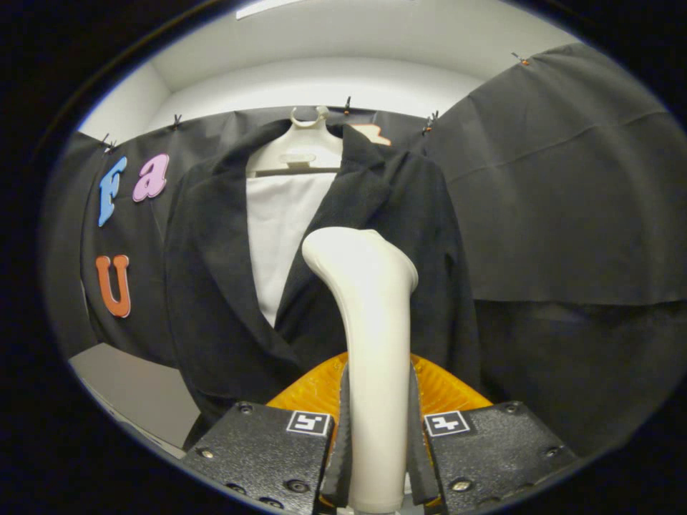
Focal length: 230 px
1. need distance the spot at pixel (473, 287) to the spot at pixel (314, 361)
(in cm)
Looks like 50.2 cm.
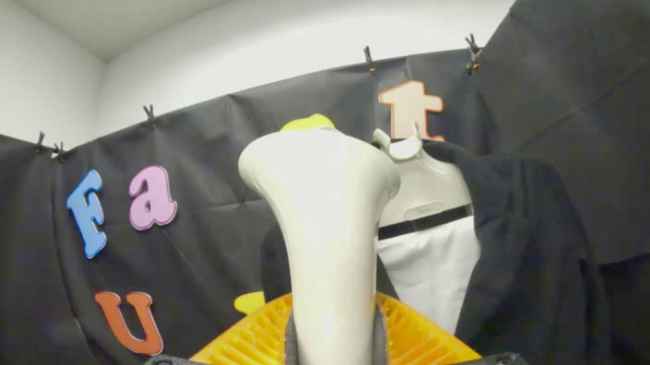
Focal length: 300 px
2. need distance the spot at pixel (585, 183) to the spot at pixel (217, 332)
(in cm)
Looks like 108.6 cm.
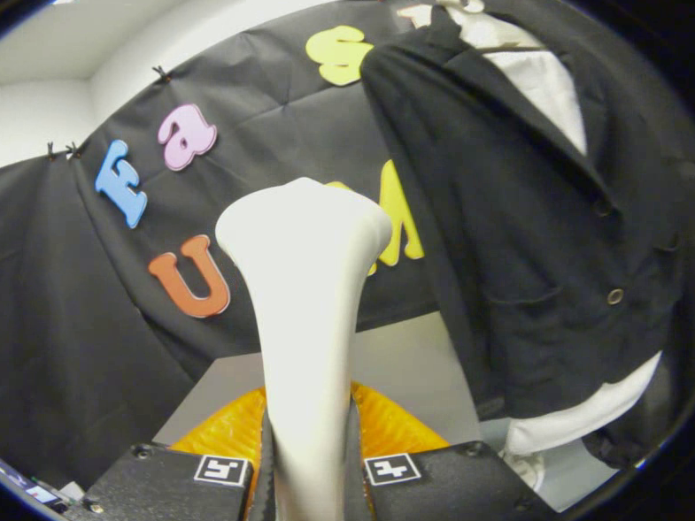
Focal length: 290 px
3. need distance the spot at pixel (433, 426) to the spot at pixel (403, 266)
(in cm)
Looks like 55.1 cm.
